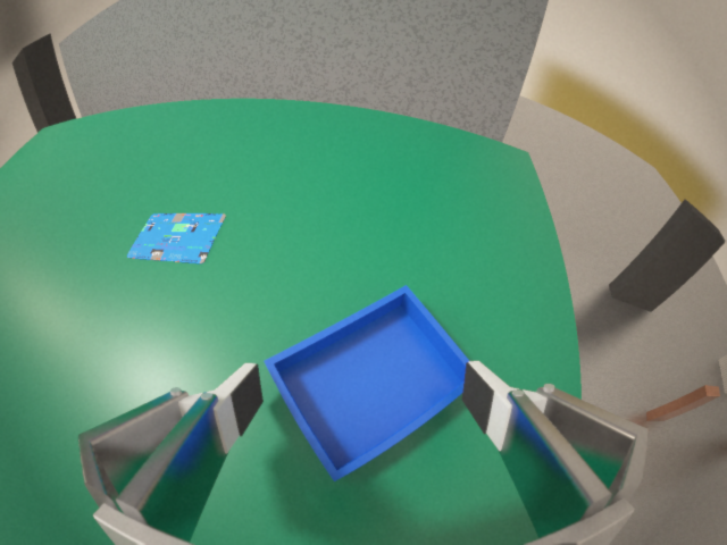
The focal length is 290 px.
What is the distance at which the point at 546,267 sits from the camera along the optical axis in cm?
21.4

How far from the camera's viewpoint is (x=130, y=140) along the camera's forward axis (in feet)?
1.05

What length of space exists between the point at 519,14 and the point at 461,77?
186mm

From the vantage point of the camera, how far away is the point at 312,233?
0.704 ft

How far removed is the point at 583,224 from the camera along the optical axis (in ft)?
4.82

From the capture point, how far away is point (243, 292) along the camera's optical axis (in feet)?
0.59

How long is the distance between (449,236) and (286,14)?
59.0cm

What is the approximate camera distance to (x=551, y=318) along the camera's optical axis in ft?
0.60

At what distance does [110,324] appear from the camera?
151 mm

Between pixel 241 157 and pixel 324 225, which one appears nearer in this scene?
pixel 324 225

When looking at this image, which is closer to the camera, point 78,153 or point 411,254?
point 411,254

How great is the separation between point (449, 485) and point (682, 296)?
2.64m

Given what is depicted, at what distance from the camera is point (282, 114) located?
1.148 ft

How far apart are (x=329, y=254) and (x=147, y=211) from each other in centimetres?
19.6

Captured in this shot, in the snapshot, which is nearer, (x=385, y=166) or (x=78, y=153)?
(x=385, y=166)

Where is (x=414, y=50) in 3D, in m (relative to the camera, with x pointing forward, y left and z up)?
(0.432, -0.098, 0.433)

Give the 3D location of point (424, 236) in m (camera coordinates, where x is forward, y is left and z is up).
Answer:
(0.221, -0.048, 0.028)

